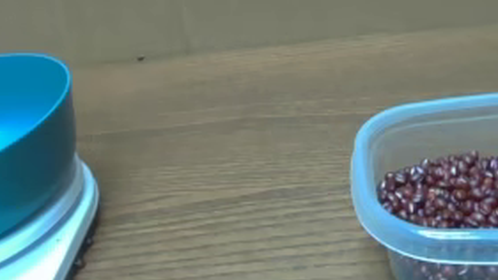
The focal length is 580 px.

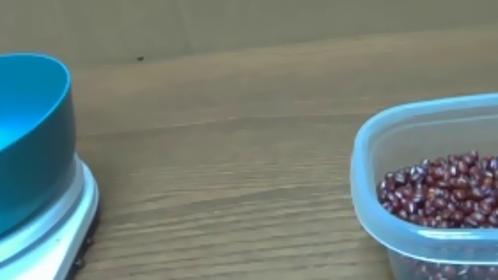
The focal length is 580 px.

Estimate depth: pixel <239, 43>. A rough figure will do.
633 mm

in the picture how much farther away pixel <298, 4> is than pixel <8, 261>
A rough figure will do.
245 mm

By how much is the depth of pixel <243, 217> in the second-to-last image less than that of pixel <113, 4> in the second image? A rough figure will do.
228 mm

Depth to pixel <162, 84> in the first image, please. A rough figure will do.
594 mm

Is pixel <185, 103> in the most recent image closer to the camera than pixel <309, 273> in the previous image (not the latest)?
No

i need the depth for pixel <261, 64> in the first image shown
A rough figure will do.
592 mm

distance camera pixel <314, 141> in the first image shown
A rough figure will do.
458 mm

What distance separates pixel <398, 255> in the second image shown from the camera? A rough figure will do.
284 mm

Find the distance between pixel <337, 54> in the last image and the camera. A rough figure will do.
582 mm

